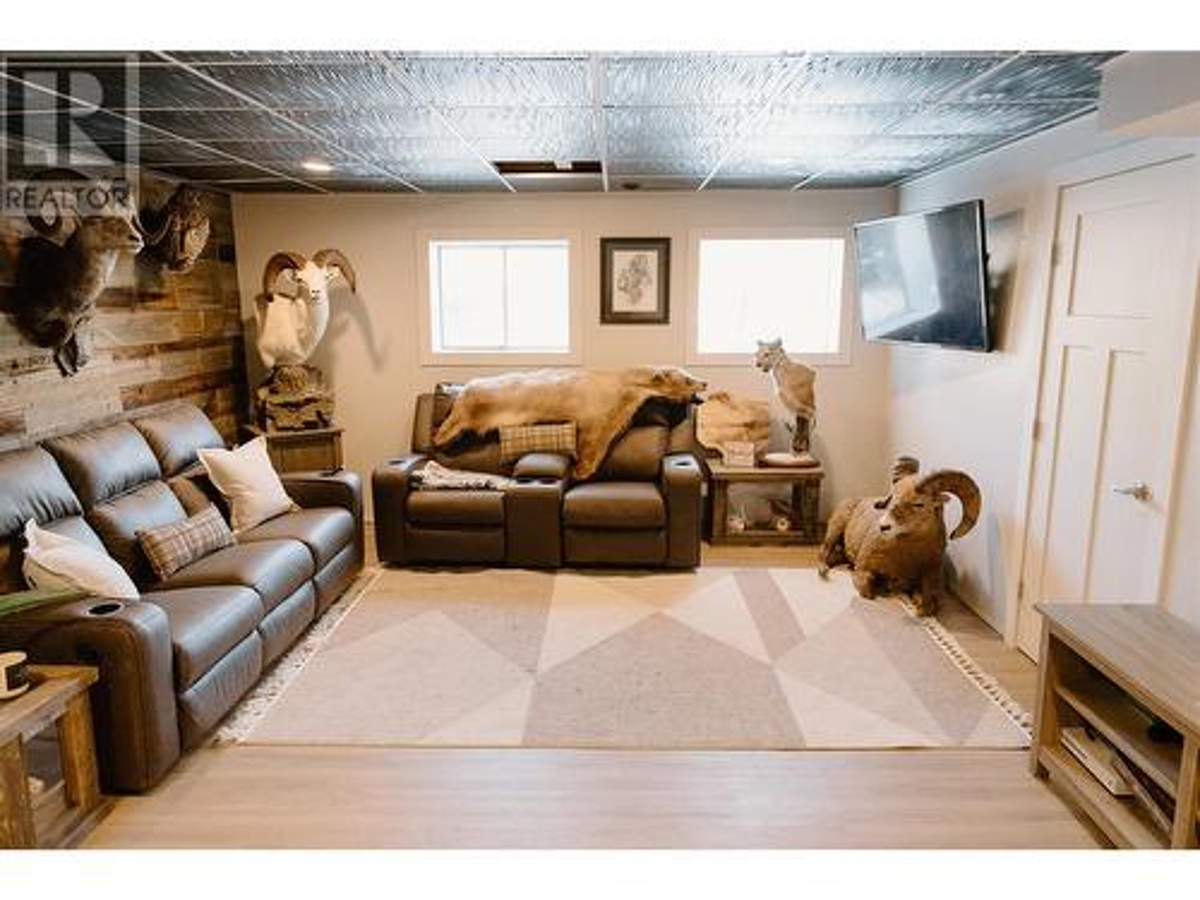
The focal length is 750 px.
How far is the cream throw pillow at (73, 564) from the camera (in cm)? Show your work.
Endpoints: (22, 568), (133, 582)
Actual size ≈ 37.9 cm
Size in the image = √((133 - 22)² + (582 - 568)²) = 112 px
Depth = focal length · actual size / size in the image = 750 · 37.9 / 112 = 253.8 cm
